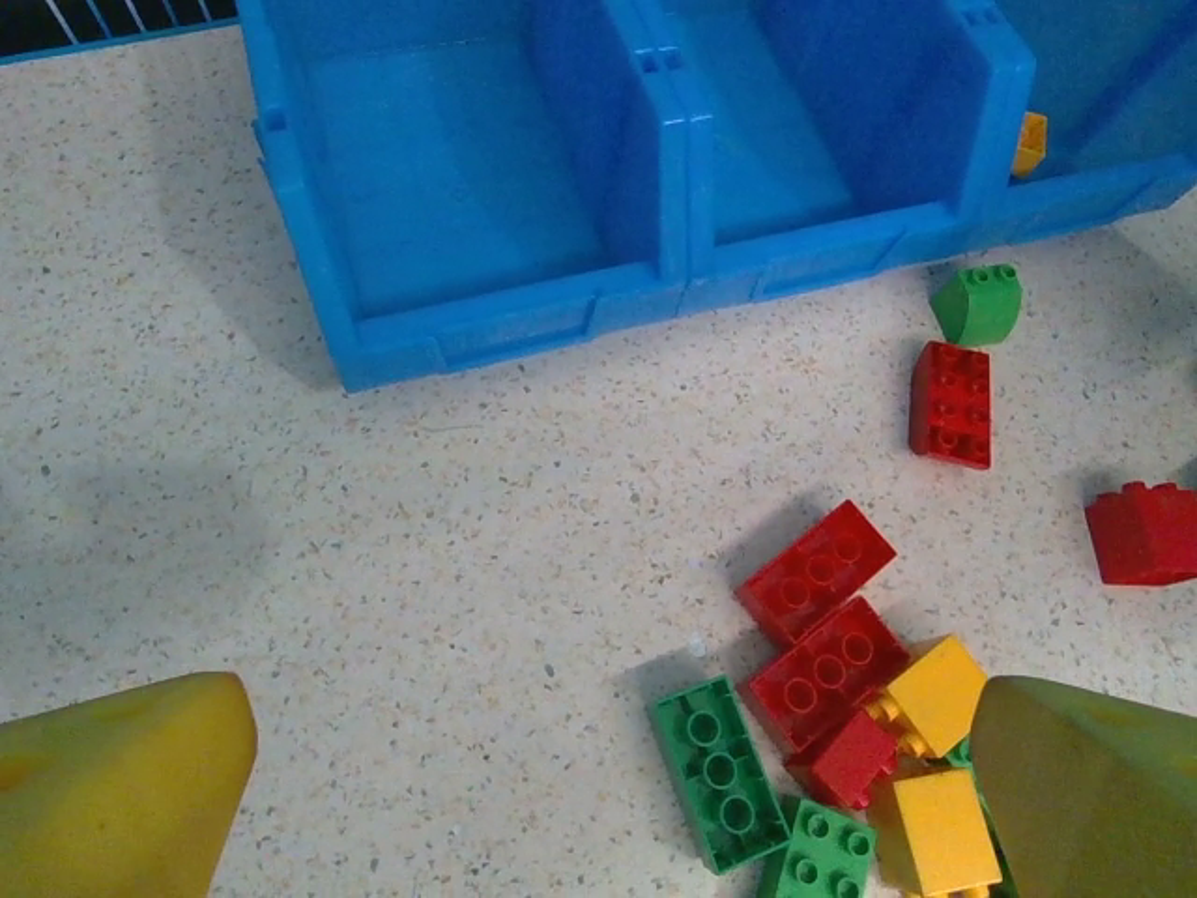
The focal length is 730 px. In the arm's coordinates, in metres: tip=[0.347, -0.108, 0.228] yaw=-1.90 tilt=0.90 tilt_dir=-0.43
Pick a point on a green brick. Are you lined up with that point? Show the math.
Green brick: at (734, 812)
Going straight down, the gripper lands at: (540, 755)
Error right in the image ≈ 0.074 m
Error up in the image ≈ -0.020 m
Image right, in the arm's axes = (cos(yaw), sin(yaw)) = (cos(-1.90), sin(-1.90)) = (-0.323, -0.946)
Image up, in the arm's axes = (-sin(yaw), cos(yaw)) = (0.946, -0.323)
Move = error right × image right + error up × image up = 0.074 × (-0.323, -0.946) + (-0.020) × (0.946, -0.323) = (-0.043, -0.064) m
New position = tip + move = (0.347, -0.108) + (-0.043, -0.064) = (0.304, -0.172) m
Distance to move = √((-0.043)² + (-0.064)²) = 0.077 m
Lined up (within 0.02 m)? 0.077 ≥ 0.02, so no
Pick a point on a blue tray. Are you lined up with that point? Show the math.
Blue tray: at (509, 178)
Going straight down, the gripper lands at: (540, 755)
Error right in the image ≈ -0.029 m
Error up in the image ≈ 0.287 m
Image right, in the arm's axes = (cos(yaw), sin(yaw)) = (cos(-1.90), sin(-1.90)) = (-0.323, -0.946)
Image up, in the arm's axes = (-sin(yaw), cos(yaw)) = (0.946, -0.323)
Move = error right × image right + error up × image up = -0.029 × (-0.323, -0.946) + 0.287 × (0.946, -0.323) = (0.281, -0.065) m
New position = tip + move = (0.347, -0.108) + (0.281, -0.065) = (0.628, -0.173) m
Distance to move = √(0.281² + (-0.065)²) = 0.288 m
Lined up (within 0.02 m)? 0.288 ≥ 0.02, so no
